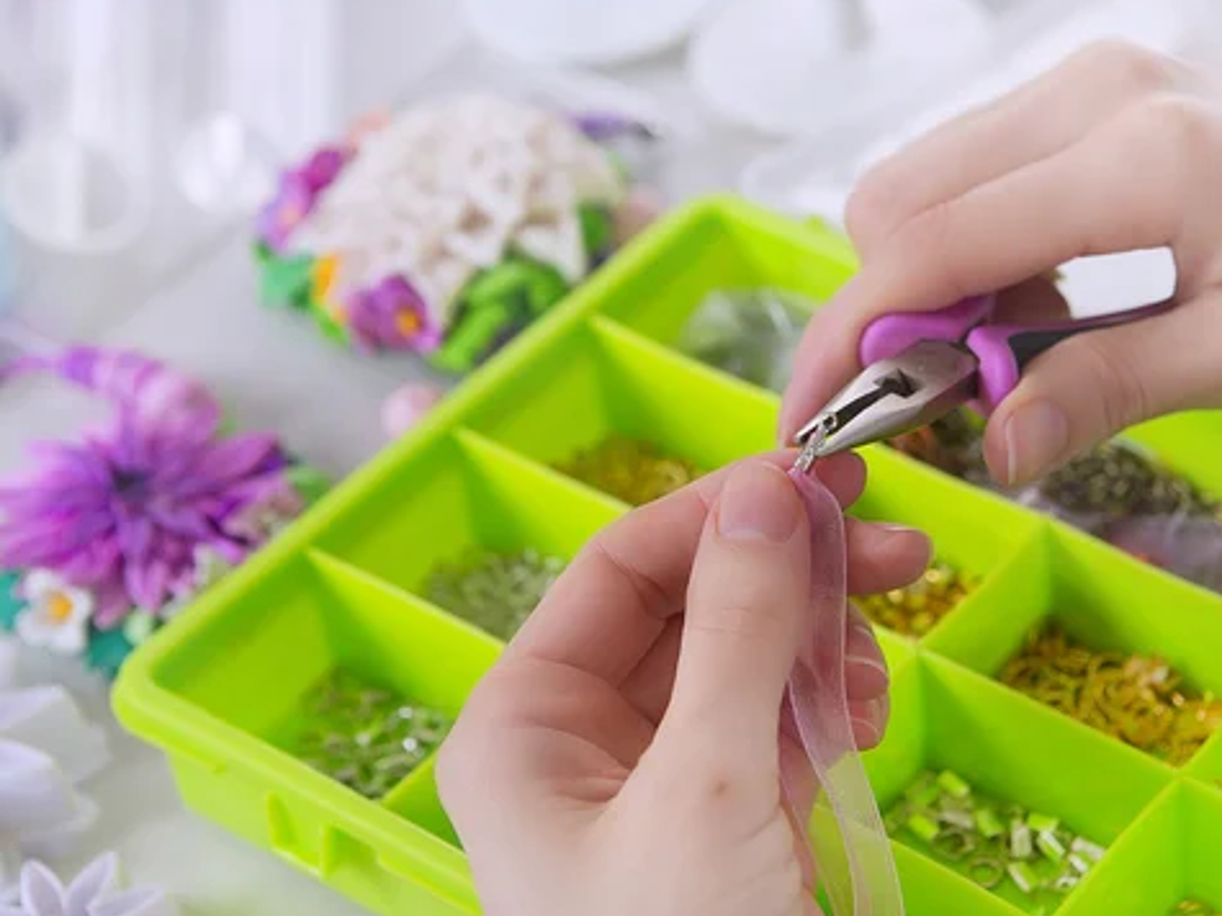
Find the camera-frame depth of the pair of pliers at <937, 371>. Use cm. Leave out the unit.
63
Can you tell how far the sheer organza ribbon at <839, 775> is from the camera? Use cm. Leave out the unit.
59
